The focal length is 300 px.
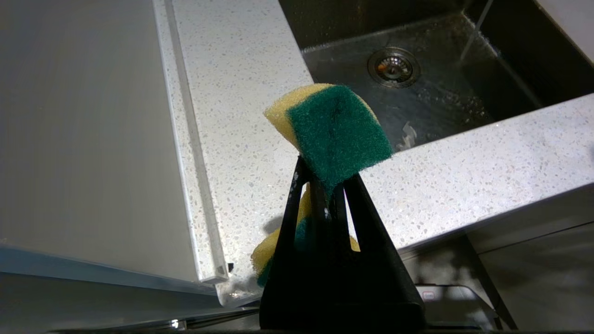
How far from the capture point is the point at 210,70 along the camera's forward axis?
31.7 centimetres

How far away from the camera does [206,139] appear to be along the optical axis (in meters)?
0.282

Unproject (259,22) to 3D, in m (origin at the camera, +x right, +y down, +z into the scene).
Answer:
(-0.043, -0.169, 0.345)

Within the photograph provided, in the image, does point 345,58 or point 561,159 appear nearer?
point 561,159

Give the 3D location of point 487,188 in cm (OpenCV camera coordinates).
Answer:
(16.9, 1.5, 26.8)

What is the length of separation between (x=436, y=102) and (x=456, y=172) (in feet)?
1.052

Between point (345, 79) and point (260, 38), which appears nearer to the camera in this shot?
point (260, 38)

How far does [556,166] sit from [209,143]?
32.5 centimetres

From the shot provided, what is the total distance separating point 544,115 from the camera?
1.015 ft

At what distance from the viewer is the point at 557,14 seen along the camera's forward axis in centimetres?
44.0

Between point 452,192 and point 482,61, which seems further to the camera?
point 482,61

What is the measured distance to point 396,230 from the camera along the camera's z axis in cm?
24.5

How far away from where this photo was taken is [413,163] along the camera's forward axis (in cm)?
27.4

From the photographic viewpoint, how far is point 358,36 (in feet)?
2.013

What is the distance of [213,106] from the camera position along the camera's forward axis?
0.975ft

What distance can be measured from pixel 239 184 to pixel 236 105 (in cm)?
8.4

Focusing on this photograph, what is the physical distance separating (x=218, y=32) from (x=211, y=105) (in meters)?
0.101
